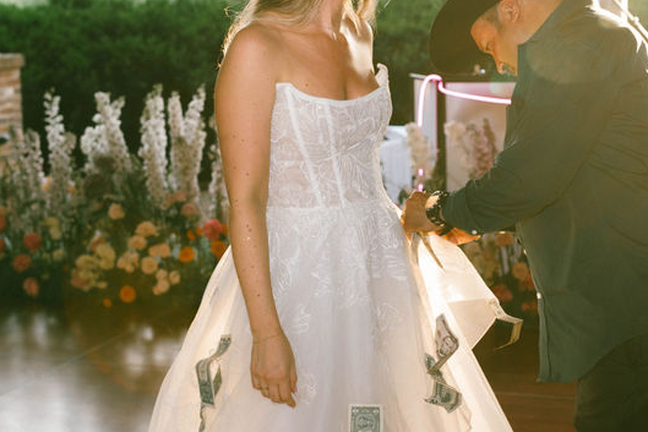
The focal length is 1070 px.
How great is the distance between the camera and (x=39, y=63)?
13065mm

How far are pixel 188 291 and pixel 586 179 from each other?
3973 mm

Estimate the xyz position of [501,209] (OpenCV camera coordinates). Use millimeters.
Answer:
(380, -13, 2284)

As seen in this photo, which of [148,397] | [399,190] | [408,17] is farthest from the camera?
[408,17]

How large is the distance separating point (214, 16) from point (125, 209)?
298 inches

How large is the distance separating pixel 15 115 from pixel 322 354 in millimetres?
8574

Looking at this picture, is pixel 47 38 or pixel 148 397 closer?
pixel 148 397

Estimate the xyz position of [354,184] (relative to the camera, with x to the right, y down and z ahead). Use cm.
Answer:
(7, -7, 249)

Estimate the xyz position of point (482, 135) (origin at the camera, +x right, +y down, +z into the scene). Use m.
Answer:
(0.77, -0.40, 5.23)

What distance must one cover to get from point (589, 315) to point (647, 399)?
0.23 meters

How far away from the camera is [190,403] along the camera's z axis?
2.57 meters

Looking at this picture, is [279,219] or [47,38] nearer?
[279,219]

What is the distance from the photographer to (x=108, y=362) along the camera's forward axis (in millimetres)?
5265

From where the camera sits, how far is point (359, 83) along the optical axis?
2.49m

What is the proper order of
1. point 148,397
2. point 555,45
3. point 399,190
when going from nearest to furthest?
point 555,45 → point 148,397 → point 399,190

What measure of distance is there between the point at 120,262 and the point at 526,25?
13.0ft

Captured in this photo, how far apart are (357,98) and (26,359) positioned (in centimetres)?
343

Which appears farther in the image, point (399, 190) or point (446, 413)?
point (399, 190)

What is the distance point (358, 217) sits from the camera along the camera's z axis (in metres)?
2.49

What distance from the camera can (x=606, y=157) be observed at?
7.43 ft

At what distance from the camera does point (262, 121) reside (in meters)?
2.25

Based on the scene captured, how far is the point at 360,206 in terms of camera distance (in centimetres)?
250

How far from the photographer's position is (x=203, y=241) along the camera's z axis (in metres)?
6.19
